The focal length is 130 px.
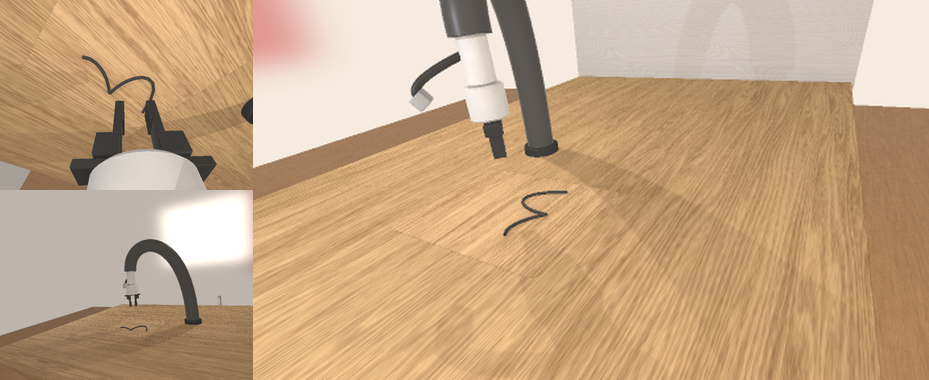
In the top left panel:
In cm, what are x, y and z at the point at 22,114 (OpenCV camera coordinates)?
(-25.4, 4.7, 30.7)

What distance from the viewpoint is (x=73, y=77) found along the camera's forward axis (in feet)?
0.80

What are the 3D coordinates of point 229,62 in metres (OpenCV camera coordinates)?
(0.185, -0.059, 0.226)

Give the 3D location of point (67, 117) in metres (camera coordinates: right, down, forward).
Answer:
(-0.145, 0.056, 0.312)

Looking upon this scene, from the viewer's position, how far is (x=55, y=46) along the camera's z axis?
0.691 feet

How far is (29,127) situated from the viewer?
0.34 metres

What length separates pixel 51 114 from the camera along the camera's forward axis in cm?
30.6

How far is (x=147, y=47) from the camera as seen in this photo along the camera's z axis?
0.21 meters

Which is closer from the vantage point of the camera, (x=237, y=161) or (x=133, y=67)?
(x=133, y=67)

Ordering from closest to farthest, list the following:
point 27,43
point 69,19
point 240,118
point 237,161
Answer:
point 69,19 → point 27,43 → point 240,118 → point 237,161

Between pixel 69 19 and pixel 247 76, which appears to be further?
pixel 247 76

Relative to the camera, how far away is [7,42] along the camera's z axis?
209 mm

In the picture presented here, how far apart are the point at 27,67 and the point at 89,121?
0.17 m

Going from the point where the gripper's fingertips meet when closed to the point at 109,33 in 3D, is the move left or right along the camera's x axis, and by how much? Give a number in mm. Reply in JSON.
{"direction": "left", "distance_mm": 35}

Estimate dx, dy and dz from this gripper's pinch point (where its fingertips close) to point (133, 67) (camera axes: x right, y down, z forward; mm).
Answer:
(4, -65, 96)

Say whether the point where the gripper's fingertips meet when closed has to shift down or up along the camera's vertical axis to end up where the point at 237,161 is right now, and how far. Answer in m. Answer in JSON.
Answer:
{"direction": "down", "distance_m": 0.215}

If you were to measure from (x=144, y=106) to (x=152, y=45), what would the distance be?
0.13 m

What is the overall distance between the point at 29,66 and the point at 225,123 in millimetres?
461

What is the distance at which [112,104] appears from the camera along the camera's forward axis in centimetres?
28.5

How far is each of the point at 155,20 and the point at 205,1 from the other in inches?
2.73

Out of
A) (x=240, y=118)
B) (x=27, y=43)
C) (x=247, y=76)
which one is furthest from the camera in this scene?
(x=240, y=118)

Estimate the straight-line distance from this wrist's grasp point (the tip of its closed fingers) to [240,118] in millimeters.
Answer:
330

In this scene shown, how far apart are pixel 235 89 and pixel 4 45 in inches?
17.30

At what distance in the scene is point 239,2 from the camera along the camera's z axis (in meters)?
0.17

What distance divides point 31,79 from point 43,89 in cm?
2.8

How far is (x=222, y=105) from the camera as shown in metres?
0.29
